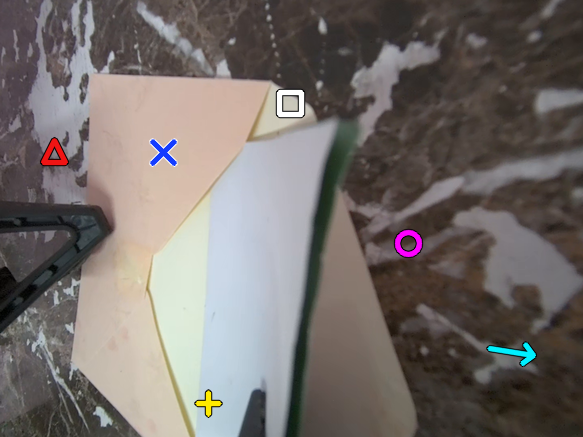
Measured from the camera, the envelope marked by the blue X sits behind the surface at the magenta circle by 0.036 m.
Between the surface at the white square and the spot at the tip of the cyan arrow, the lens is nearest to the spot at the tip of the cyan arrow.
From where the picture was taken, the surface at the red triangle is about 0.157 m away.
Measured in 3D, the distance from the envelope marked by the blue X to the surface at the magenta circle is 0.098 m.
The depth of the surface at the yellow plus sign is 0.108 m.
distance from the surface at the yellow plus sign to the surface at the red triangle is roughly 0.167 m
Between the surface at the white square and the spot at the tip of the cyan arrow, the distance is 0.086 m.
